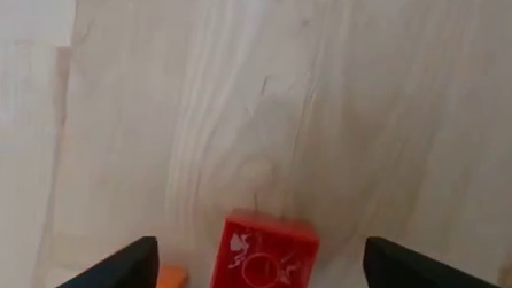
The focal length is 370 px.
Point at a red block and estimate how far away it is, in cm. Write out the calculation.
Location: (269, 246)
Endpoints: (218, 252), (309, 277)
Apparent span = √((309 − 218)² + (277 − 252)²) = 94 px
Physical span ≈ 3.0 cm
Distance from the camera = focal length × physical span / apparent span = 370 × 3.0 / 94 = 11.8 cm
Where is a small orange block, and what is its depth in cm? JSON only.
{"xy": [171, 275], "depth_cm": 13.9}
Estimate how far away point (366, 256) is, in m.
0.11
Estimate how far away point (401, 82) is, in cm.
12.9
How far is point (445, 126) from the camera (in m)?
0.13
